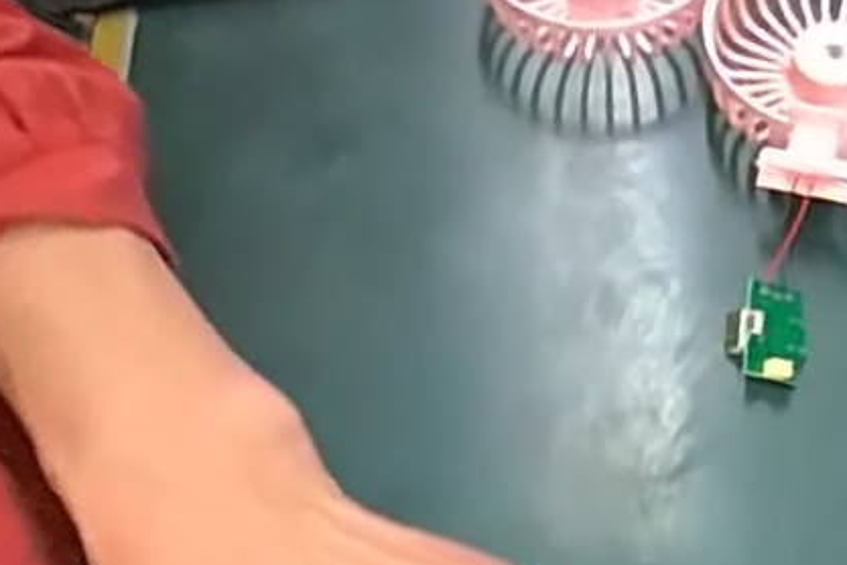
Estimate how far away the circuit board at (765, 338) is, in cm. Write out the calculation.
Opposite edges: (762, 279), (762, 382)
Real span ≈ 3.2 cm
Apparent span = 382 - 279 = 103 px
Focal length ≈ 1280 px
Distance from the camera = focal length · real span / apparent span = 1280 · 3.2 / 103 = 39.8 cm
